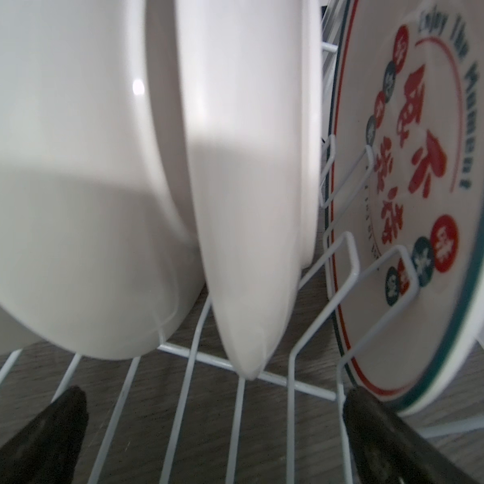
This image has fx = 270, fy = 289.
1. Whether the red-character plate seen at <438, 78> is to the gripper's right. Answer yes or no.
yes
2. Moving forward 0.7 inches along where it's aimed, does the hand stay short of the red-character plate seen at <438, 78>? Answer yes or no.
yes
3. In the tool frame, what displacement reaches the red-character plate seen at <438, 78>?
right: 2.7 inches, then up: 3.7 inches, then forward: 1.3 inches
